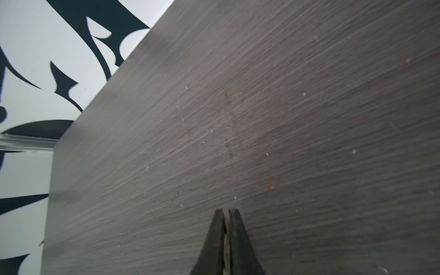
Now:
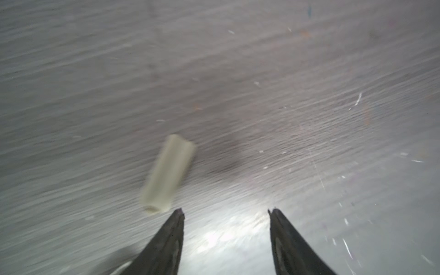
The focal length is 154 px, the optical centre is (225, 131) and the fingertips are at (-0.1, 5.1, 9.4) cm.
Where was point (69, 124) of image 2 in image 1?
[178, 195]
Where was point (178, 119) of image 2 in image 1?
[251, 198]
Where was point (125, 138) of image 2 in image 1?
[209, 212]
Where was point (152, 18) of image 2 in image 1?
[227, 104]
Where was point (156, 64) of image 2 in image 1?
[231, 143]
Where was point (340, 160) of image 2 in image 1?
out of view
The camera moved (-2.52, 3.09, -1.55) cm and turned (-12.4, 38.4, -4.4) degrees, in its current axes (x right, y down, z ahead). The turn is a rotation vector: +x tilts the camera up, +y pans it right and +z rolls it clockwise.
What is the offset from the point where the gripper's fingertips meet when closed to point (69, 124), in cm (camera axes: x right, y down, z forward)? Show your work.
Same point in image 1: (178, 195)
Lens distortion: small
With the camera's turn undone = (178, 195) rotated by (12.4, -38.4, 4.4) degrees = (9, 174)
Disparity in x = 9 - 69 = -60 px
Pixels from centre = 9 - 225 = -216 px
Depth = (focal length * move right - pixels from centre * move ahead) / disparity = (154 * (-2.52) - (-216) * (-1.55)) / (-60) = (-388.08 - 334.8) / (-60) = -722.88 / (-60) = 12.0 cm
Right of the camera = (x - centre x) * depth / focal length = (69 - 225) * 12.0 / 154 = -12.2 cm
Down from the camera = (y - centre y) * depth / focal length = (124 - 131) * 12.0 / 154 = -0.5 cm
From the fingertips = (right, down, depth) - fingertips = (-12.2, -0.5, 12.0) - (-0.1, 5.1, 9.4) = (-12.1, -5.6, 2.6) cm
Between the fingers? no
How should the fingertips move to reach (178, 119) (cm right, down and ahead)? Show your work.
Same point in image 1: (251, 198)
Lens distortion: small, but non-square pixels can throw off triangulation
Estimated depth ≈ 13.2 cm
Right of the camera = (x - centre x) * depth / focal length = (178 - 225) * 13.2 / 154 = -4.0 cm
Down from the camera = (y - centre y) * depth / focal length = (119 - 131) * 13.2 / 154 = -1.0 cm
From the fingertips = (right, down, depth) - fingertips = (-4.0, -1.0, 13.2) - (-0.1, 5.1, 9.4) = (-3.9, -6.1, 3.8) cm
Between the fingers? no
